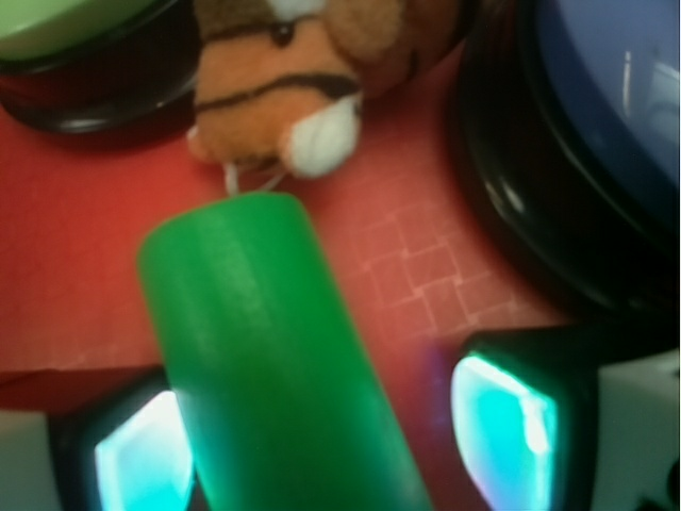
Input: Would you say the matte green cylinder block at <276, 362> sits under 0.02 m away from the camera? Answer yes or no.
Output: no
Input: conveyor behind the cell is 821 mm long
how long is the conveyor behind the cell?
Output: The conveyor behind the cell is 821 mm long.
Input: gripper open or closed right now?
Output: open, jaws apart
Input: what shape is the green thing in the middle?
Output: a cylinder
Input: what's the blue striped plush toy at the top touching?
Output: it's orange with black stripes, not blue; resting on the red surface
